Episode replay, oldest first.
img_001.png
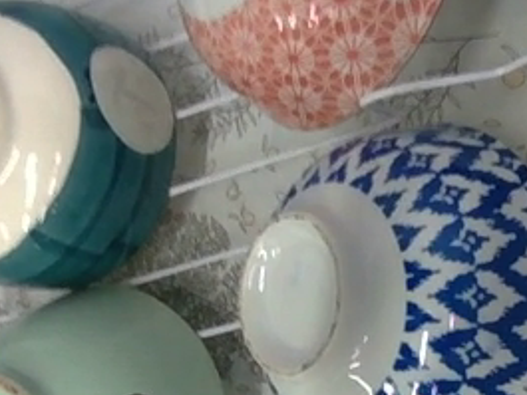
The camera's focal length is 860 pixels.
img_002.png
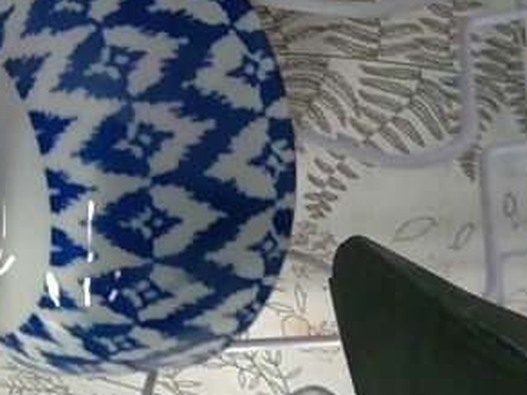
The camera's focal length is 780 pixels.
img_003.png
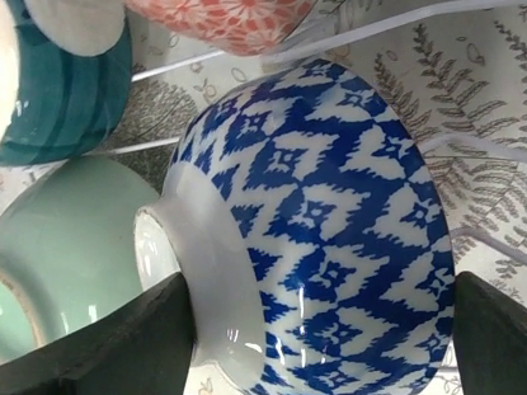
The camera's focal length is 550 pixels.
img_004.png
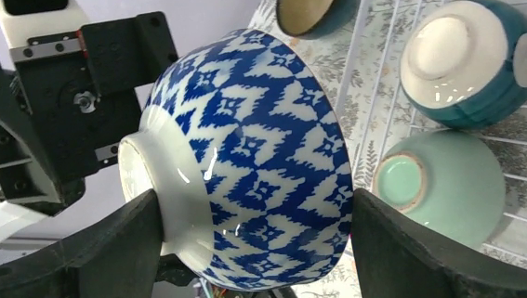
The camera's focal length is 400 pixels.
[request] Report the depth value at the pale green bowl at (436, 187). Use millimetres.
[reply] 320
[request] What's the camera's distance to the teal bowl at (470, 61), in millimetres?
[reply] 311
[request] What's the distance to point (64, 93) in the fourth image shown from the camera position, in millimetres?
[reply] 269
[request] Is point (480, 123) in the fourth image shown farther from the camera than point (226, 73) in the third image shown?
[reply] yes
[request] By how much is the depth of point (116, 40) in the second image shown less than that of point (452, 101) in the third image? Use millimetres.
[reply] 66
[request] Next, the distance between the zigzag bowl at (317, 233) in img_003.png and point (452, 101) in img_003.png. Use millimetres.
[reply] 107
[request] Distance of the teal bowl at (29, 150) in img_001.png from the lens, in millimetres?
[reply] 319
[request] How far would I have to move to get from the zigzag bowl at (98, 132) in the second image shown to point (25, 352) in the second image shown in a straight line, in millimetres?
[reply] 56
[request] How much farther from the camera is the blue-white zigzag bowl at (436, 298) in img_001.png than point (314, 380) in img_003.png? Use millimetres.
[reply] 86
